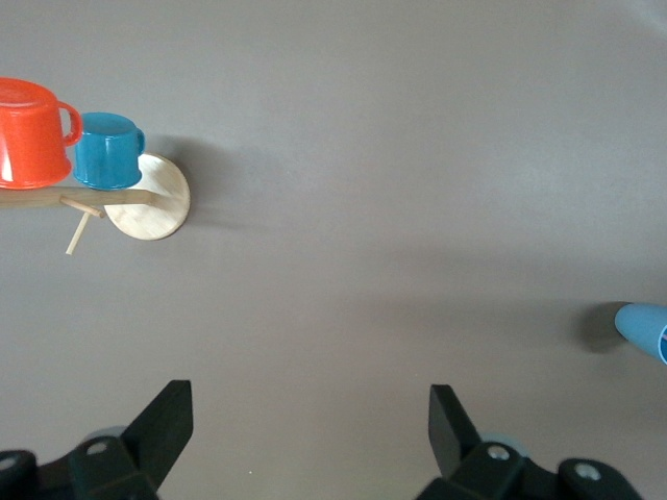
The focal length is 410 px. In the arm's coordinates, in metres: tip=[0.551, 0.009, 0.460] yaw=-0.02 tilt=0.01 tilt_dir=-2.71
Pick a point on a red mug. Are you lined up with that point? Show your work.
Red mug: pixel (31, 129)
Spot straight below the gripper: (334, 266)
Gap right in the image ≈ -0.238 m
Gap up in the image ≈ 0.153 m
Image right, in the arm's axes = (cos(yaw), sin(yaw)) = (cos(-0.02), sin(-0.02)) = (1.000, -0.020)
Image up, in the arm's axes = (-sin(yaw), cos(yaw)) = (0.020, 1.000)
Move = gap right × image right + gap up × image up = -0.238 × (1.000, -0.020) + 0.153 × (0.020, 1.000) = (-0.235, 0.158) m
Goal = tip + move = (0.551, 0.009) + (-0.235, 0.158) = (0.316, 0.167) m
Distance to move = √((-0.235)² + 0.158²) = 0.283 m
Lined up (within 0.02 m)? 0.283 ≥ 0.02, so no
